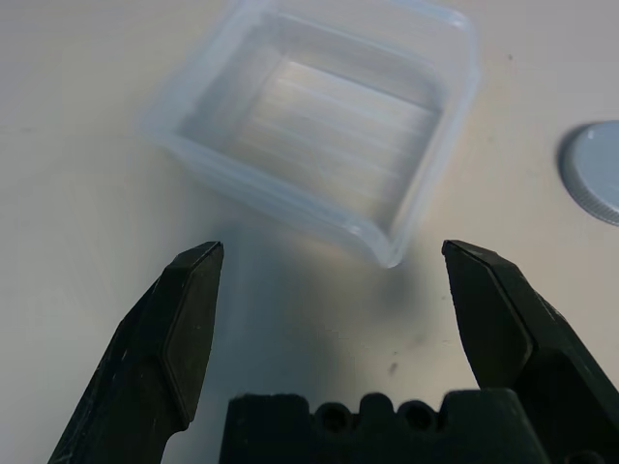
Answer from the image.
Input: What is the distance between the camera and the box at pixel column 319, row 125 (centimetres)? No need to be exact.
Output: approx. 16 cm
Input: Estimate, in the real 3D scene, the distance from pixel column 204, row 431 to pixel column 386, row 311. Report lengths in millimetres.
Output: approx. 69 mm
